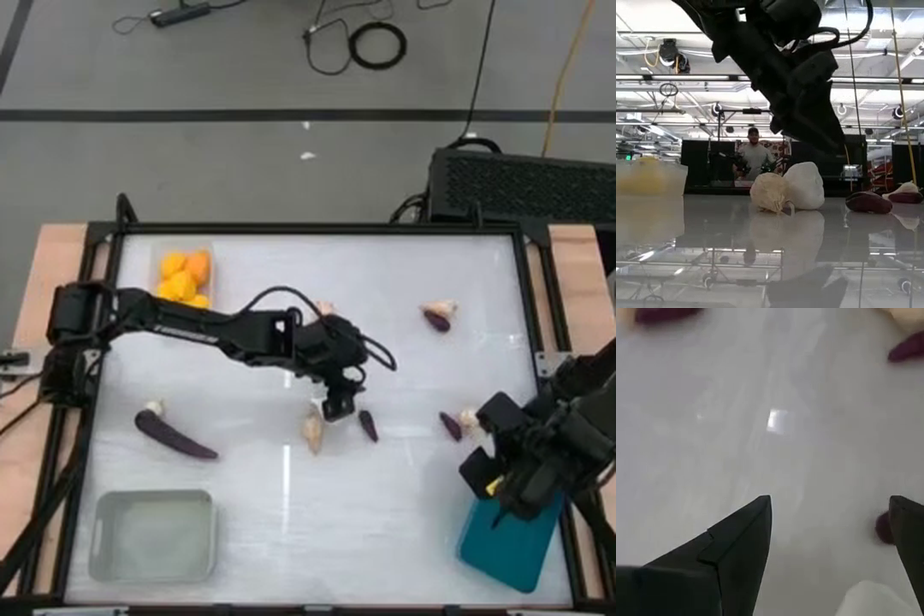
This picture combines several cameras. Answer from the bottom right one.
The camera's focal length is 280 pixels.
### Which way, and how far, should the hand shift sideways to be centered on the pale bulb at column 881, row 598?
Right: 1.4 inches.

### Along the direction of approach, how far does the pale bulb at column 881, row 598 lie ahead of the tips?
Approximately 1.3 inches.

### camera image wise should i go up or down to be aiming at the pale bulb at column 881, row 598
Down.

